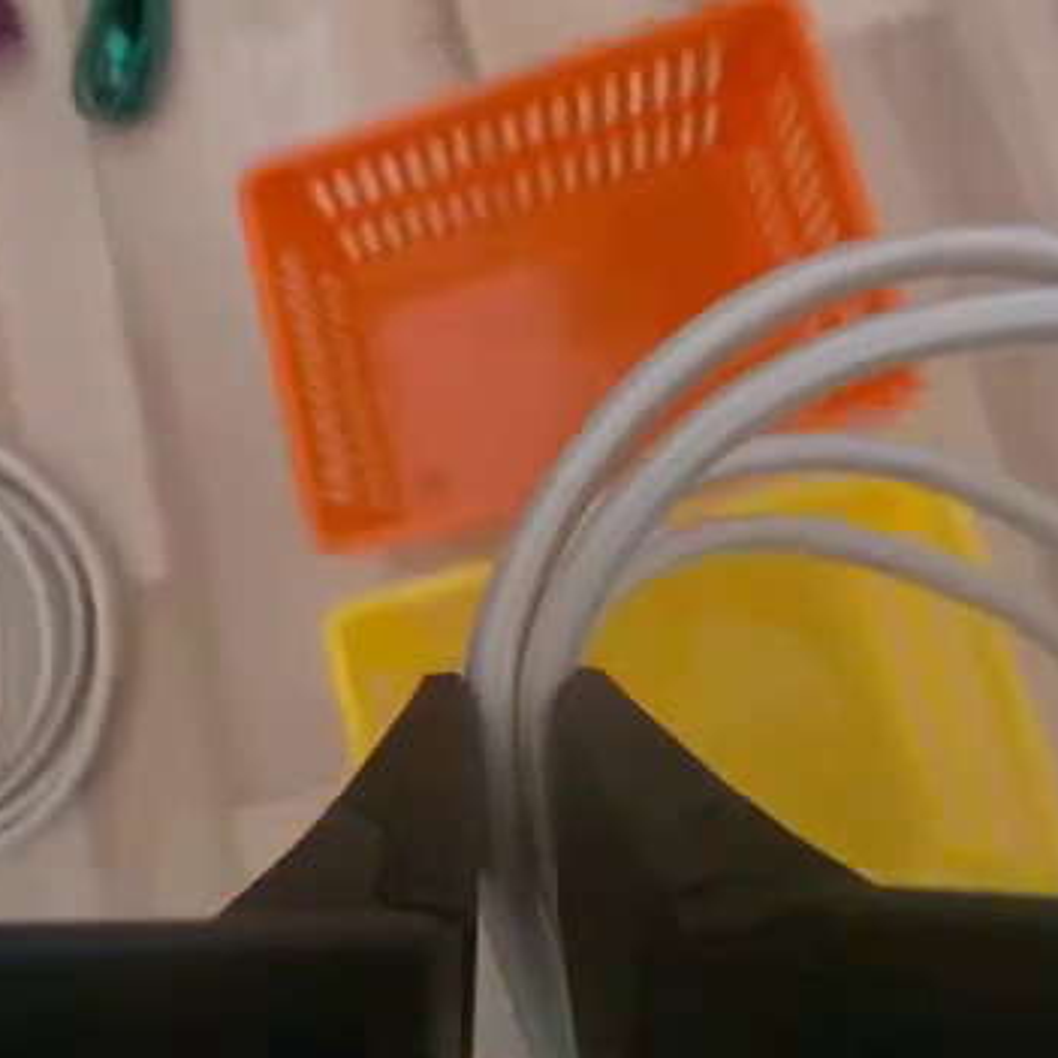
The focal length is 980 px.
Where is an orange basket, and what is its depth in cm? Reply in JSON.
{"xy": [495, 239], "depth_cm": 30.9}
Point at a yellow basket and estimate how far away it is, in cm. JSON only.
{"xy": [830, 682], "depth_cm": 27.1}
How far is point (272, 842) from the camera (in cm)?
30.7
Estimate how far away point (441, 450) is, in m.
0.31
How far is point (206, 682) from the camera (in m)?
0.32
